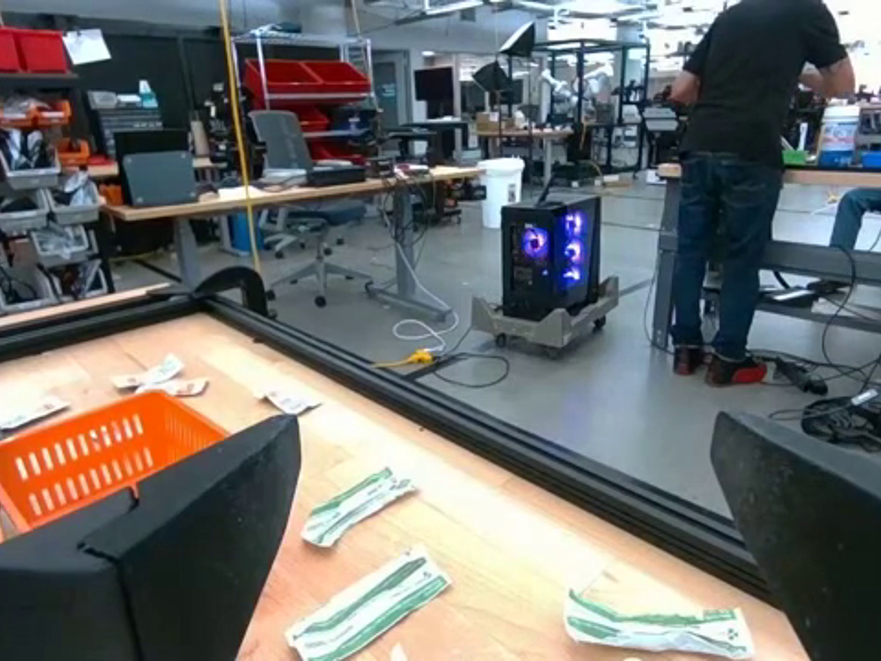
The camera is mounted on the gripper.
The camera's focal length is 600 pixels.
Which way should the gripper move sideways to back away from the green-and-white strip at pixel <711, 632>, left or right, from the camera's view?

left

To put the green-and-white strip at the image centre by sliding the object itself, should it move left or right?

left

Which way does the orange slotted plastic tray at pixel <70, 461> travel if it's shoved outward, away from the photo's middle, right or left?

left

